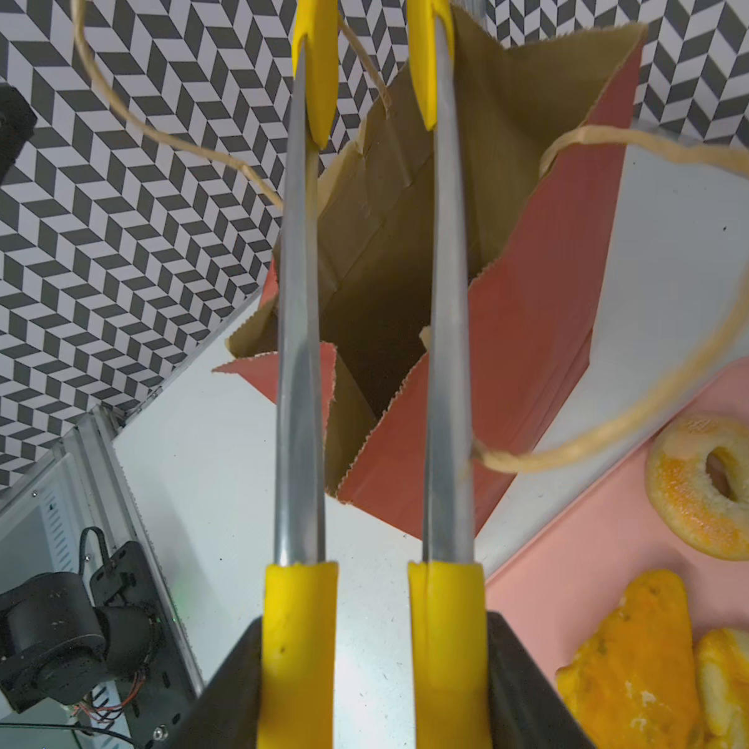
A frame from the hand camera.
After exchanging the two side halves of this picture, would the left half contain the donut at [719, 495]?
yes

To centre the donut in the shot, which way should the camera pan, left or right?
right

